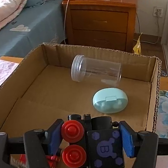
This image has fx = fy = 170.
Question: teleop here, will the teal oval case at (110, 102) fit between the pads at 2.5cm open? Answer yes or no.
Answer: no

